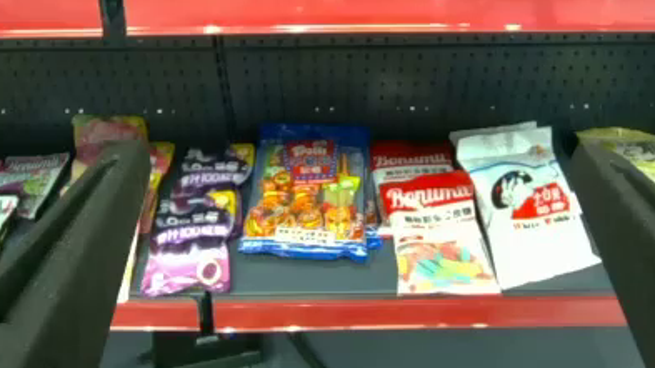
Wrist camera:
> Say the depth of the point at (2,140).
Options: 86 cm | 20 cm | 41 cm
86 cm
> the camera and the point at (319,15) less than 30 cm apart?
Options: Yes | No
No
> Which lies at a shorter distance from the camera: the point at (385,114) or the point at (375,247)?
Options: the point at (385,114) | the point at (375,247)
the point at (375,247)
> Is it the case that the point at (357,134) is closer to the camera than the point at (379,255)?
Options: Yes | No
No
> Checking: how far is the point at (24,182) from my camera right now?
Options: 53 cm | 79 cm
79 cm
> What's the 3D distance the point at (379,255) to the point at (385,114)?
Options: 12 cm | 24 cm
24 cm
